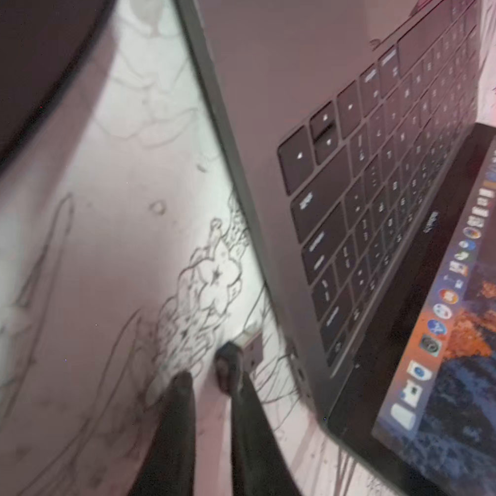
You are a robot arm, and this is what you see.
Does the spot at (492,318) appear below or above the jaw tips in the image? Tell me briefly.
In the image, the spot at (492,318) is above the jaw tips.
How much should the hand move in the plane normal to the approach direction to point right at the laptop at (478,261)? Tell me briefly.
Go 16 cm to the right and 3 cm down.
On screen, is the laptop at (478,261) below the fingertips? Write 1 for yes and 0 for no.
0.
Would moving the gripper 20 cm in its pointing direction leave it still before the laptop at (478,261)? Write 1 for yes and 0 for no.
0
